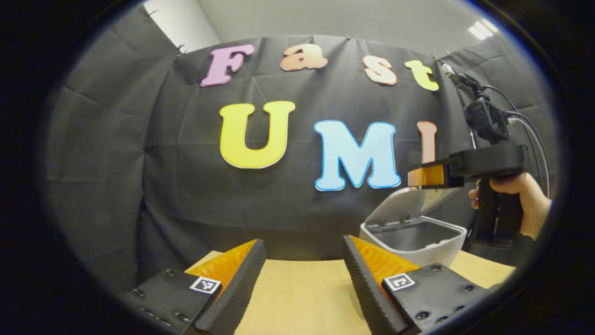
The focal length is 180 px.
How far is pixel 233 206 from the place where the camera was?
70.6 centimetres

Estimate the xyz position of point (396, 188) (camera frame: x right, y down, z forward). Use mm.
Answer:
(463, 112, 709)

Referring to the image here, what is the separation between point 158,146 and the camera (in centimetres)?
72.1

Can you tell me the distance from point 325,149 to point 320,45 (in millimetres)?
730

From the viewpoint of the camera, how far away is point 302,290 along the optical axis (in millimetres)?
450

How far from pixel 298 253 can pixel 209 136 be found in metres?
0.737

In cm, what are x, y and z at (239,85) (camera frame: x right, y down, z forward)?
(-29.8, -47.1, 74.7)

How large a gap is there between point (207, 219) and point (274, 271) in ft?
1.326

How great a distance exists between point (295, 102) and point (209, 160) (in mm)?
498

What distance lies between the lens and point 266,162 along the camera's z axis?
2.352 feet

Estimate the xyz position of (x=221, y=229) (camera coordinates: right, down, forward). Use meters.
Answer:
(-0.353, 0.326, 0.701)

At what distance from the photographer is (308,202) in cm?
70.8

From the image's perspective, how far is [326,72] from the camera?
744 mm

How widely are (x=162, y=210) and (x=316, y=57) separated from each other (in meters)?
1.272

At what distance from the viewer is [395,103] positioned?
73.3 cm

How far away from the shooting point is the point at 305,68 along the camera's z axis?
0.754m

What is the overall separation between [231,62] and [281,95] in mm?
434

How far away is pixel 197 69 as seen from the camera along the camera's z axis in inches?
29.96
